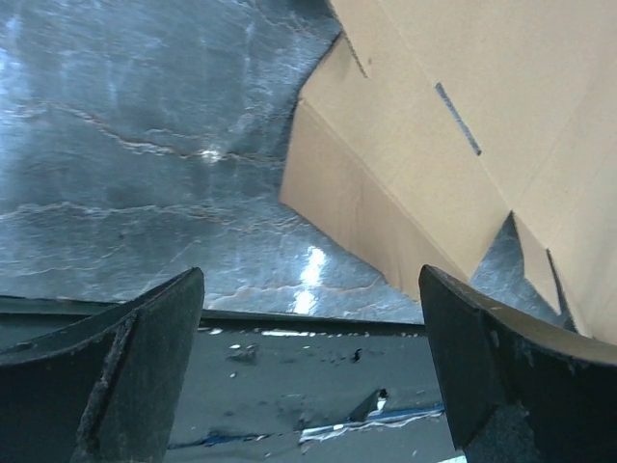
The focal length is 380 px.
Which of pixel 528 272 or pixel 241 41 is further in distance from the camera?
pixel 528 272

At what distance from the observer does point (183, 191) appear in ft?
0.51

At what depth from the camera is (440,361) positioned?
125 mm

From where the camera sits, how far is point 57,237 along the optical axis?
13.6 cm

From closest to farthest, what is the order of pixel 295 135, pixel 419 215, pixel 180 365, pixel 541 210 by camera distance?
pixel 180 365 < pixel 295 135 < pixel 419 215 < pixel 541 210

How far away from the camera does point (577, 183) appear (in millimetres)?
312

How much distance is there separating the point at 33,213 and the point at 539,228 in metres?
0.33

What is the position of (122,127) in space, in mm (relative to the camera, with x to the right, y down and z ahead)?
(-70, -39, 138)

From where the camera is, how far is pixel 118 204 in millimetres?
143

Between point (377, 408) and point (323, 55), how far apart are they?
219 mm

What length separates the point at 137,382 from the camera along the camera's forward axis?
3.72 inches

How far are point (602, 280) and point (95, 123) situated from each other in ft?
1.52

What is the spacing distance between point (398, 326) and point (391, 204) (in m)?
0.08

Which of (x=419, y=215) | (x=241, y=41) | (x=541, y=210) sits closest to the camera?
(x=241, y=41)

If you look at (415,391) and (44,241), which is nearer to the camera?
(44,241)

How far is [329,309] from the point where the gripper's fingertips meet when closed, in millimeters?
66

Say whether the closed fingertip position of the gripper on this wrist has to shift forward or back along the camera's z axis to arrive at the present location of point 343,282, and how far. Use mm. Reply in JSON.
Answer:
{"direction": "forward", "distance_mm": 61}

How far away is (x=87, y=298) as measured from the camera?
0.15 m

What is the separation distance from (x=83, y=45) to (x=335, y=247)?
0.14 meters

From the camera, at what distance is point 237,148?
16.1 cm

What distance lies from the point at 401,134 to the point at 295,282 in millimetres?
97

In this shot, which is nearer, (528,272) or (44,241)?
(44,241)

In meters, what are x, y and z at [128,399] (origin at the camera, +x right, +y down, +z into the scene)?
(-0.045, 0.040, 0.090)

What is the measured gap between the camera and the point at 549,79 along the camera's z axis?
0.26 m

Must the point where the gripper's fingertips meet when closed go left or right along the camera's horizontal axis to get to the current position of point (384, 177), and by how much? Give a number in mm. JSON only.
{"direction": "right", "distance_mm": 40}

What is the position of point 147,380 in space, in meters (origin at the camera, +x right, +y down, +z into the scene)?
(-0.045, 0.039, 0.100)

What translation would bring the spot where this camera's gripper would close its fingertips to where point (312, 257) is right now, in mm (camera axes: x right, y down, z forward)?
(1, -6, 46)
